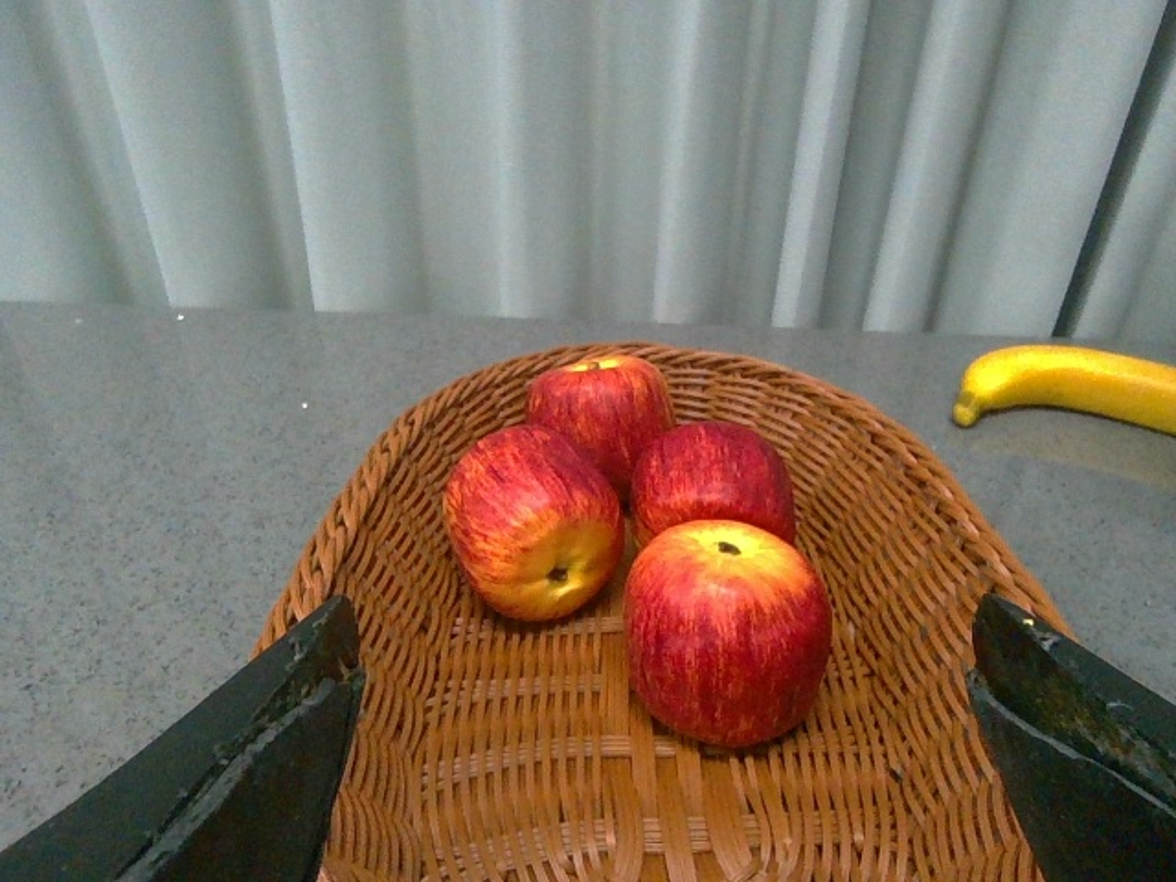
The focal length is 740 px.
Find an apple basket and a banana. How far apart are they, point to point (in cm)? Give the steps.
Apple basket: pixel (508, 761), depth ≈ 24.1 cm
Banana: pixel (1075, 377), depth ≈ 48.2 cm
Difference across the image ≈ 38.2 cm
Depth difference = 48.2 − 24.1 = 24.1 cm
Distance = √(difference across the image² + depth difference²) = √(38.2² + 24.1²) = 45.2 cm
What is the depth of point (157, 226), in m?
0.610
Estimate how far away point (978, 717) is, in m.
0.094
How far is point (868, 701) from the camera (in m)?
0.263
